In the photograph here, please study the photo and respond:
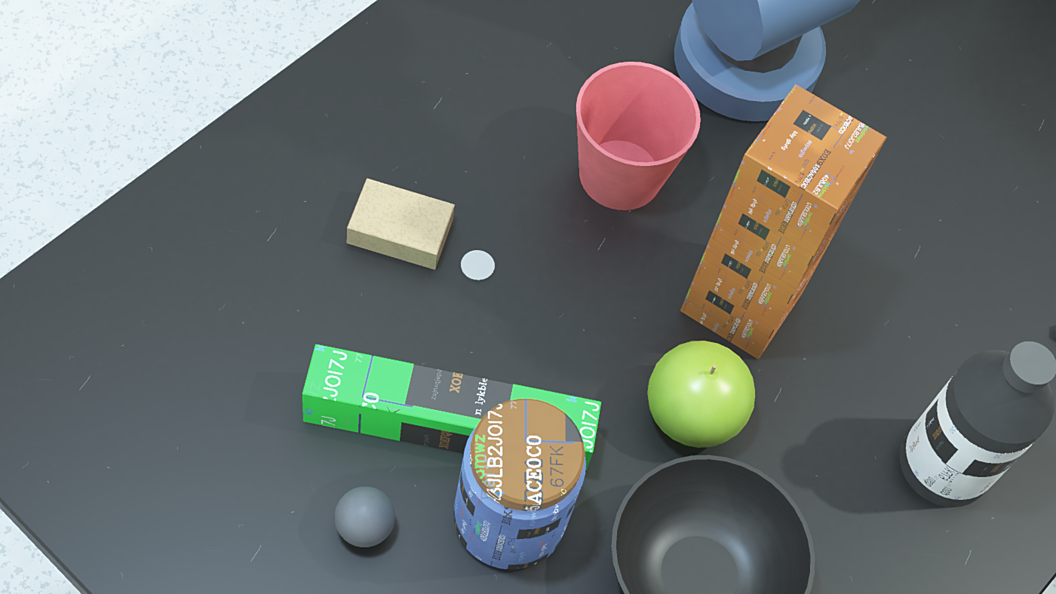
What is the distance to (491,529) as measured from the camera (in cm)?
102.0

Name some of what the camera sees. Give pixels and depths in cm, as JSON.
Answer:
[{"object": "box", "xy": [780, 218], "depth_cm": 103.3}]

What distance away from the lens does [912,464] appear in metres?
1.129

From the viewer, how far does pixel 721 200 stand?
1239mm

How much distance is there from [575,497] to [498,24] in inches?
17.73

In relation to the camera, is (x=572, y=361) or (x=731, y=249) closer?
(x=731, y=249)

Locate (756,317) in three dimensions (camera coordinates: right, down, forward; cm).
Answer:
(16.1, 1.5, 113.6)

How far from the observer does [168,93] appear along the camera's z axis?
84.62 inches

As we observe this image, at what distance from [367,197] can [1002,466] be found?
48.1 centimetres

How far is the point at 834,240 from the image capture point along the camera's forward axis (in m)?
1.233

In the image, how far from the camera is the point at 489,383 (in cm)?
109.3

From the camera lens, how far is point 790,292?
1089 mm

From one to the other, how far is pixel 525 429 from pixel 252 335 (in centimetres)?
24.7

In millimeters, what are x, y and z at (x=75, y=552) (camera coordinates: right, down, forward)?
(-296, 167, 1055)

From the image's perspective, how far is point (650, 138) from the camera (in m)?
1.237

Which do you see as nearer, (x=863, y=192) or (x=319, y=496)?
(x=319, y=496)

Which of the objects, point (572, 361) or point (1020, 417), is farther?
point (572, 361)

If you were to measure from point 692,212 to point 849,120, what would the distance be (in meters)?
0.226
